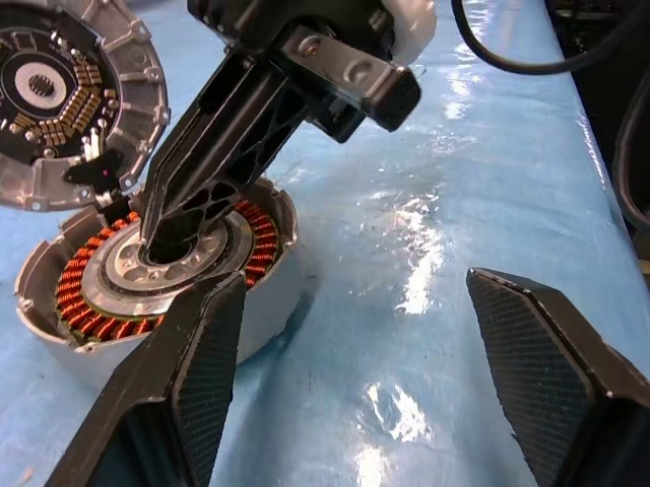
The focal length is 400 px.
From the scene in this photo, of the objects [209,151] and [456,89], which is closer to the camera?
[209,151]

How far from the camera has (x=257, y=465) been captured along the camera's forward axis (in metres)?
0.12

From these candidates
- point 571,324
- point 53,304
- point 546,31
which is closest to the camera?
point 571,324

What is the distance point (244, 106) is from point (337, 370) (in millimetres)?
95

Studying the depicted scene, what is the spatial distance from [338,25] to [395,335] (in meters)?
0.11

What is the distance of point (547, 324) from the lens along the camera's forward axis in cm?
7.2

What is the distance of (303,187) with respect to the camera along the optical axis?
9.18 inches

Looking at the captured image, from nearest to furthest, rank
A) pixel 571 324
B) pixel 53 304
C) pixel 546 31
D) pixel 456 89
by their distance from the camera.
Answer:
pixel 571 324
pixel 53 304
pixel 456 89
pixel 546 31

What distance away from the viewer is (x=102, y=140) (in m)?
0.15

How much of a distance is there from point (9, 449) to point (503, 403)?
0.488ft

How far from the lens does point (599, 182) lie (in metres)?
0.23

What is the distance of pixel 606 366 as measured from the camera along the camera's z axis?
0.06 meters

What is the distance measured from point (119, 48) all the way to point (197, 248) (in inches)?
3.06

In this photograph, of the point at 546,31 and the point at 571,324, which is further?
the point at 546,31

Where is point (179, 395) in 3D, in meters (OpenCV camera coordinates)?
(-0.023, 0.022, 0.061)

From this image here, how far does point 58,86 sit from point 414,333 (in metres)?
0.16

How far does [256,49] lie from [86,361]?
103mm

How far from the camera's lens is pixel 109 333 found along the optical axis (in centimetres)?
11.8

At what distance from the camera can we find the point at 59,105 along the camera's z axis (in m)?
0.14

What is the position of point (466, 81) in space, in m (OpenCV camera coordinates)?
(0.121, -0.146, 0.343)

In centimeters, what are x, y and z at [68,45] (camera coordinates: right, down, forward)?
(-8.7, -6.9, 13.2)

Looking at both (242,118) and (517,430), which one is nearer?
(517,430)

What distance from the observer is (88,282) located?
5.21 inches
